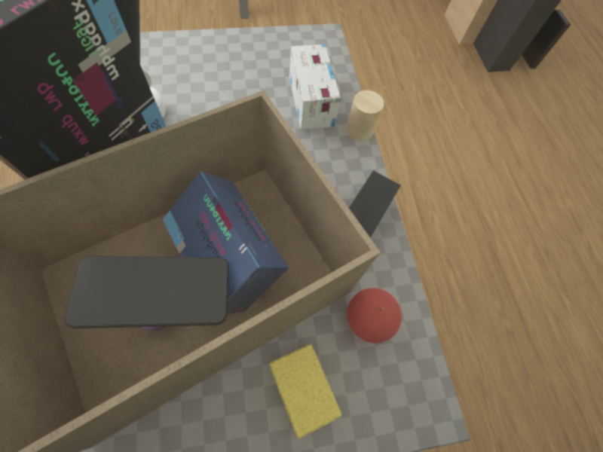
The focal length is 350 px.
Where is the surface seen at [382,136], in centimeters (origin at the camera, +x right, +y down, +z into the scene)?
(37.9, -41.8, 162.8)

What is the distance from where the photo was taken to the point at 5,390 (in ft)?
1.05

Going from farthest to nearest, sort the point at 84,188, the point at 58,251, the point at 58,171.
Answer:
the point at 58,251, the point at 84,188, the point at 58,171

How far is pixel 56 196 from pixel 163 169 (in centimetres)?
12.5

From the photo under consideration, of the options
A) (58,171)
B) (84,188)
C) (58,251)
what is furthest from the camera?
(58,251)

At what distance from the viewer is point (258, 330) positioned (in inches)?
14.32

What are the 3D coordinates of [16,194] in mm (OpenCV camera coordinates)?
(-309, -34, 377)

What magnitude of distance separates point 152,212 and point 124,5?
280 mm

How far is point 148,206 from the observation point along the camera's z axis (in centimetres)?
51.4

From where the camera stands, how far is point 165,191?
507 millimetres

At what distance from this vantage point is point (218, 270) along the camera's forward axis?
1.295 feet

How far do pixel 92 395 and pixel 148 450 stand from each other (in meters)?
0.10

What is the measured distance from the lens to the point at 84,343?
464mm

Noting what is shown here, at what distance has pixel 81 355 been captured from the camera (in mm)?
458

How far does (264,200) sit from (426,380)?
35.8 cm

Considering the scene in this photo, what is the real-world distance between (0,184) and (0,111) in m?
1.40

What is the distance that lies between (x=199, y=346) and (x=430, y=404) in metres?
0.32

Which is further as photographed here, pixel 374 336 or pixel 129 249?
pixel 129 249

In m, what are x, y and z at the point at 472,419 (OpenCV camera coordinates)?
(0.564, 0.638, 1.144)

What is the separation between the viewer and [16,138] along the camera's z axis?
0.36m

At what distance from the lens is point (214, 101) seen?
26.08 inches

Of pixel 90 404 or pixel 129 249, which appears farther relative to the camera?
pixel 129 249
